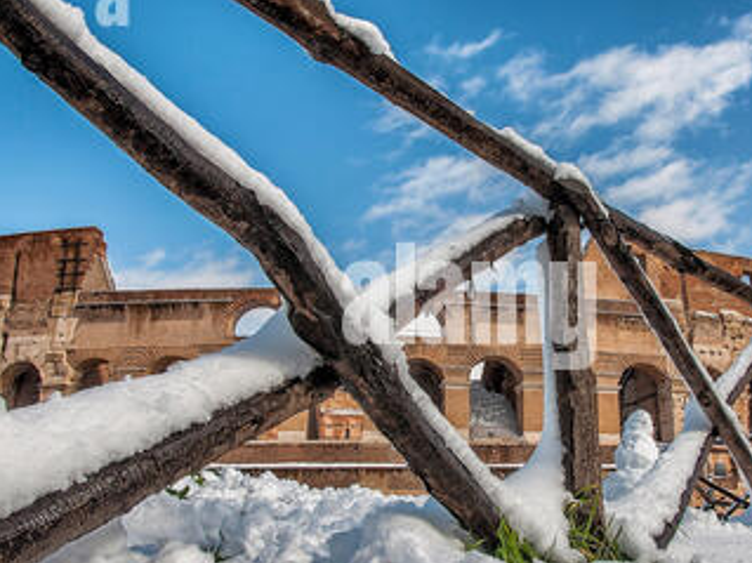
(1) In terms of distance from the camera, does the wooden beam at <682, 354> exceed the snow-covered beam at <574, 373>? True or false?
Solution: True
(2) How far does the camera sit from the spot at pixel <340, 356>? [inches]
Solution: 64.3 inches from the camera.
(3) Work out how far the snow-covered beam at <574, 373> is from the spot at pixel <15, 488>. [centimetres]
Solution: ~147.0 centimetres
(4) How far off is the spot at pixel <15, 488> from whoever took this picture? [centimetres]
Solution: About 121.1 centimetres from the camera.
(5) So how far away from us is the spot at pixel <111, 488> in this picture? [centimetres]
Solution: It's about 130.2 centimetres away.
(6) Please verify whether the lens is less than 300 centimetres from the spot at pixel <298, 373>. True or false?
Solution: True
